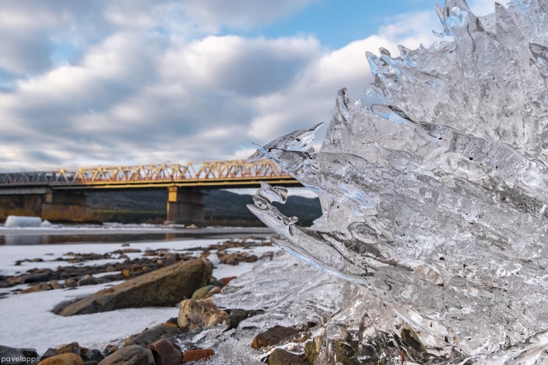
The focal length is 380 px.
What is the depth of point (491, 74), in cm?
66.1
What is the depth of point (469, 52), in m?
0.670
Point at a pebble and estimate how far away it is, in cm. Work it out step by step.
Location: (273, 336)
Edges: (251, 343), (297, 329)
Span in the image = √((297 − 251)² + (343 − 329)²) = 48 px
True span ≈ 9.4 cm
Depth = focal length × true span / span in the image = 380 × 9.4 / 48 = 74.4 cm
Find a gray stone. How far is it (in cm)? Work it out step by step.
Location: (148, 289)
Edges: (60, 313), (211, 271)
Span in the image = √((211 − 60)² + (313 − 271)²) = 157 px
True span ≈ 40.0 cm
Depth = focal length × true span / span in the image = 380 × 40.0 / 157 = 96.8 cm
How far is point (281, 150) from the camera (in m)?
0.601
